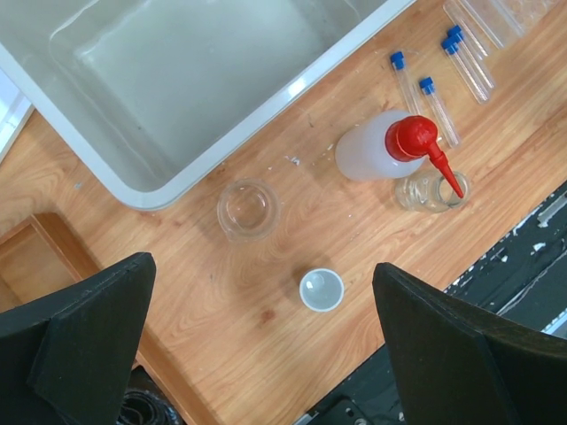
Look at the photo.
Suppose you skip the test tube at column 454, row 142 except when it is farther from the camera than the red nozzle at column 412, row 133. Do you skip the test tube?
no
If a radar at the camera scanned the scene, which of the red nozzle or the test tube would give the longer echo delay?
the test tube
